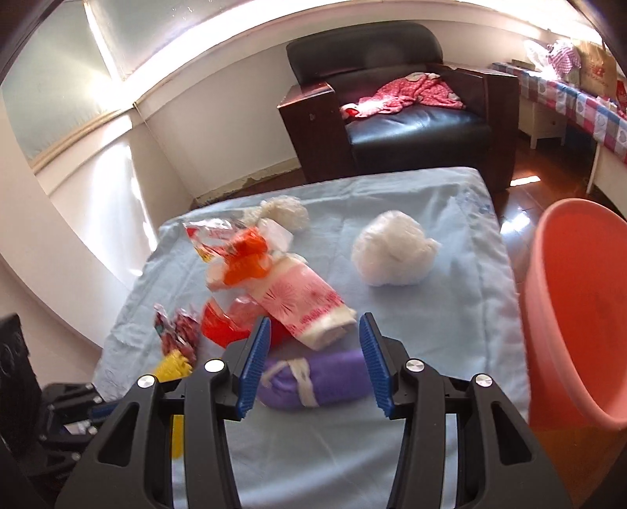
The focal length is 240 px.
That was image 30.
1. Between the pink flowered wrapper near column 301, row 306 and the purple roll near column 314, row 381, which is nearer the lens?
purple roll
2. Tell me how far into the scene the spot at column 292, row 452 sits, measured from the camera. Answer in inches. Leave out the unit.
5.1
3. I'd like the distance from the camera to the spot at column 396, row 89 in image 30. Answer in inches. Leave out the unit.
33.8
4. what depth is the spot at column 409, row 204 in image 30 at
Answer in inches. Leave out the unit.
9.5
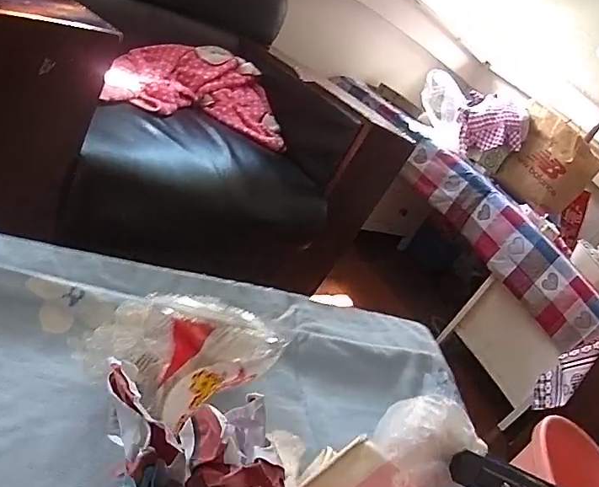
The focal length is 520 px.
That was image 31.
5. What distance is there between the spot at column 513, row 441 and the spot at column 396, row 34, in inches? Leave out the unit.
59.5
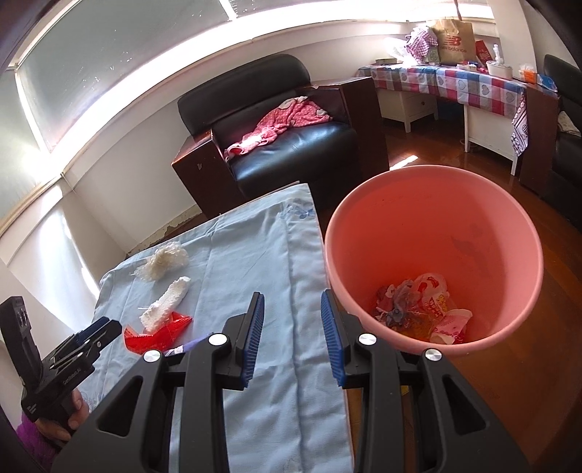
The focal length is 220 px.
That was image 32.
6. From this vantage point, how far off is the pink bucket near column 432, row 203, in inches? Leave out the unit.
9.8
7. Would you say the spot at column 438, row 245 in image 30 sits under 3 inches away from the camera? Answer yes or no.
No.
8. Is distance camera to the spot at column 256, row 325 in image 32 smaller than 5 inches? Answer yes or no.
Yes.
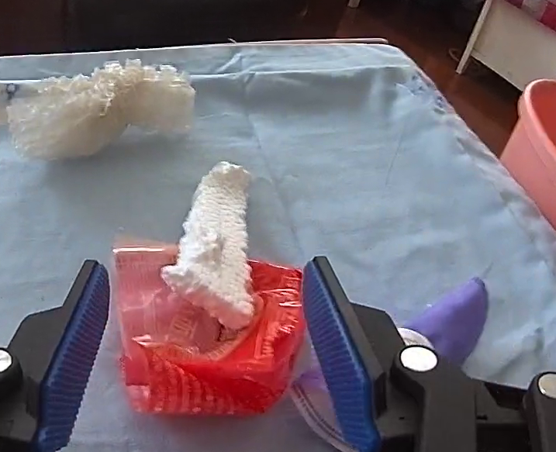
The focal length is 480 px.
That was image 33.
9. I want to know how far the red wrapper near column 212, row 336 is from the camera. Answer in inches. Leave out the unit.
6.5
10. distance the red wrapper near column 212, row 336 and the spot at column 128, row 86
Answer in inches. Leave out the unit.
5.3
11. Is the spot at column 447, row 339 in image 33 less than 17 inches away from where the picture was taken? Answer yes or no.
Yes.
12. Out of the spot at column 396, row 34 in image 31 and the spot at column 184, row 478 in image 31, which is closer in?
spot at column 184, row 478 in image 31
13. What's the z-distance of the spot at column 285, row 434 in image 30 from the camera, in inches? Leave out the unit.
5.6
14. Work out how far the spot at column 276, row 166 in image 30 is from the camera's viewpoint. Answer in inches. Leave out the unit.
59.4
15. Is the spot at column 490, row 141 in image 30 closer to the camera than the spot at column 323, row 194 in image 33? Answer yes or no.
No.
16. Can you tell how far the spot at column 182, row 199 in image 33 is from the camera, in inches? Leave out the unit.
9.3
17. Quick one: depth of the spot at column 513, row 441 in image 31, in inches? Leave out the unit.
56.3
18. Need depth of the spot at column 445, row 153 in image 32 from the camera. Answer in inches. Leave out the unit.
42.0
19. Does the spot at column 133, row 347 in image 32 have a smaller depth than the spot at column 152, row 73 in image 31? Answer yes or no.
Yes.
